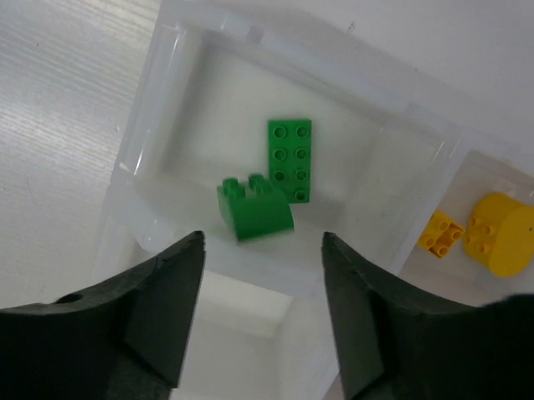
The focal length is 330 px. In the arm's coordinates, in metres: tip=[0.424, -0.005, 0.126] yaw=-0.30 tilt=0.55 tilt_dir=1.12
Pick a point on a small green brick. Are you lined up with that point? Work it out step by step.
Small green brick: pixel (254, 208)
Going straight down, the gripper lands at: (259, 217)
Gap right in the image ≈ -0.002 m
Gap up in the image ≈ 0.004 m
Image right, in the arm's axes = (cos(yaw), sin(yaw)) = (cos(-0.30), sin(-0.30)) = (0.955, -0.296)
Image up, in the arm's axes = (-sin(yaw), cos(yaw)) = (0.296, 0.955)
Move = gap right · image right + gap up · image up = -0.002 · (0.955, -0.296) + 0.004 · (0.296, 0.955) = (-0.001, 0.004) m
Target = tip + move = (0.424, -0.005) + (-0.001, 0.004) = (0.423, -0.001) m
Length of the move = √((-0.001)² + 0.004²) = 0.004 m
Lined up (within 0.02 m)? 0.004 < 0.02, so yes
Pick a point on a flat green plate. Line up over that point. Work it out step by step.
Flat green plate: pixel (291, 159)
Going straight down, the gripper lands at: (259, 217)
Gap right in the image ≈ 0.027 m
Gap up in the image ≈ 0.014 m
Image right, in the arm's axes = (cos(yaw), sin(yaw)) = (cos(-0.30), sin(-0.30)) = (0.955, -0.296)
Image up, in the arm's axes = (-sin(yaw), cos(yaw)) = (0.296, 0.955)
Move = gap right · image right + gap up · image up = 0.027 · (0.955, -0.296) + 0.014 · (0.296, 0.955) = (0.030, 0.005) m
Target = tip + move = (0.424, -0.005) + (0.030, 0.005) = (0.454, 0.000) m
Length of the move = √(0.030² + 0.005²) = 0.030 m
Lined up to begin with (within 0.02 m)? 0.030 ≥ 0.02, so no
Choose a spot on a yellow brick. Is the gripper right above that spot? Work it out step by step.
Yellow brick: pixel (440, 233)
Going straight down, the gripper lands at: (259, 217)
Gap right in the image ≈ 0.147 m
Gap up in the image ≈ -0.046 m
Image right, in the arm's axes = (cos(yaw), sin(yaw)) = (cos(-0.30), sin(-0.30)) = (0.955, -0.296)
Image up, in the arm's axes = (-sin(yaw), cos(yaw)) = (0.296, 0.955)
Move = gap right · image right + gap up · image up = 0.147 · (0.955, -0.296) + (-0.046) · (0.296, 0.955) = (0.127, -0.087) m
Target = tip + move = (0.424, -0.005) + (0.127, -0.087) = (0.551, -0.092) m
Length of the move = √(0.127² + (-0.087)²) = 0.154 m
Lined up (within 0.02 m)? 0.154 ≥ 0.02, so no
